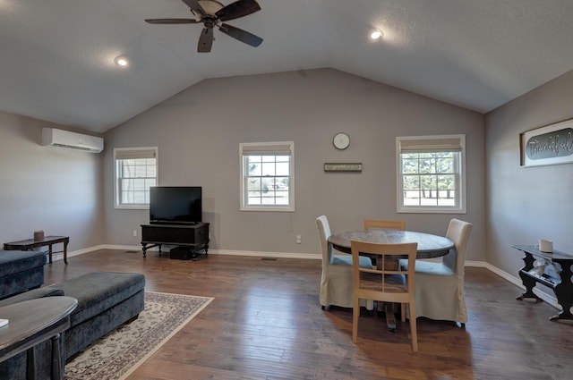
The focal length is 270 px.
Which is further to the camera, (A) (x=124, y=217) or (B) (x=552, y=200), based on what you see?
(A) (x=124, y=217)

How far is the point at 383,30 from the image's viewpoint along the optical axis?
3248 millimetres

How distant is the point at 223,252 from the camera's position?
5.34m

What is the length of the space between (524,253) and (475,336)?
175 cm

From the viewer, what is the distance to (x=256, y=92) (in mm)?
5230

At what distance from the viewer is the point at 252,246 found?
524cm

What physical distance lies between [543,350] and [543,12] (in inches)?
109

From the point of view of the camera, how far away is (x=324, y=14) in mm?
3391

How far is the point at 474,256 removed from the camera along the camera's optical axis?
4.50 meters

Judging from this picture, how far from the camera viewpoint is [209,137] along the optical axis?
5.41 meters

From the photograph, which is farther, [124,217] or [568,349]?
[124,217]

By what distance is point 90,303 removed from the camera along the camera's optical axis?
6.98ft

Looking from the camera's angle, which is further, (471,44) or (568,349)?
(471,44)

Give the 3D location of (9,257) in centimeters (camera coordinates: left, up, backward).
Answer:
(337, -82, -328)

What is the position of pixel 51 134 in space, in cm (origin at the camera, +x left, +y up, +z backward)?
(409, 97, -469)

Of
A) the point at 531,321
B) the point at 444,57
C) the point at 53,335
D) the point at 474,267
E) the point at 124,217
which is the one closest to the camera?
the point at 53,335

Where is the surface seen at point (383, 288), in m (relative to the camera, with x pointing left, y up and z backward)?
(-0.83, -0.84, -2.29)

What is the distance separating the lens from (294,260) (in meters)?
4.88

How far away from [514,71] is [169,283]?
5.03m

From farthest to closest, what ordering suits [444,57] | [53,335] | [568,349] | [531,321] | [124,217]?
1. [124,217]
2. [444,57]
3. [531,321]
4. [568,349]
5. [53,335]

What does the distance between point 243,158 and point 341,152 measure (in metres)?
1.90

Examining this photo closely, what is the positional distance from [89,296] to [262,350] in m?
1.46

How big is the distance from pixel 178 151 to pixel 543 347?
5.86 m
